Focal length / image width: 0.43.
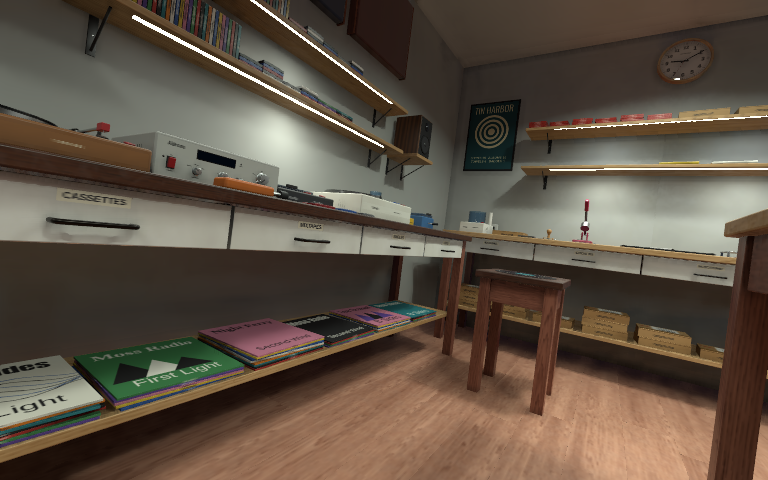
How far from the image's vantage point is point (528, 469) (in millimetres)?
1171

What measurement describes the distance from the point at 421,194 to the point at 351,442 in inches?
80.36

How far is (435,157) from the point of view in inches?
118.75

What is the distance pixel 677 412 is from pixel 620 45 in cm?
255.0

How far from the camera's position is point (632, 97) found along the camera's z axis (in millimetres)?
2570

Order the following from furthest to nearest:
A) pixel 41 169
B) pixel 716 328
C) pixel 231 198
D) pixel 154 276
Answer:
pixel 716 328 → pixel 154 276 → pixel 231 198 → pixel 41 169

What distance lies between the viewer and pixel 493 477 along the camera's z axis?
1.108 metres

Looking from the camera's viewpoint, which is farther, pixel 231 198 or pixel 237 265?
pixel 237 265

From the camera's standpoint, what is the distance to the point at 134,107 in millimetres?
1134

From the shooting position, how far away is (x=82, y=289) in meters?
1.072

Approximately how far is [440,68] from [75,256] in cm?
278.8

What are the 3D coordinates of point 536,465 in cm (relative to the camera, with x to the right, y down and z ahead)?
(53.3, 78.8, 119.9)

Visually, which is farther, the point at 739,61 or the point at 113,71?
the point at 739,61

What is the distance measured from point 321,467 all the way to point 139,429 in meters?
0.623

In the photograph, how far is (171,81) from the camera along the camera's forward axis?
1.217 metres

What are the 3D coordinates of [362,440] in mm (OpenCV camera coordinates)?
(-76, 713, 1220)

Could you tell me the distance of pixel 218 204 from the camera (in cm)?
83.1

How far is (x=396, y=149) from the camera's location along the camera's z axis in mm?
2168

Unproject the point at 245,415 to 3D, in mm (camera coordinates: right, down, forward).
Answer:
(-520, 658, 1287)

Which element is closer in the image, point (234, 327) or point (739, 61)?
point (234, 327)

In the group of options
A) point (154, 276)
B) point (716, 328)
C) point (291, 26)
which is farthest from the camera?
point (716, 328)

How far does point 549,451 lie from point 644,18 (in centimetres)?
281.7

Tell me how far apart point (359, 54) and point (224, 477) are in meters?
2.089
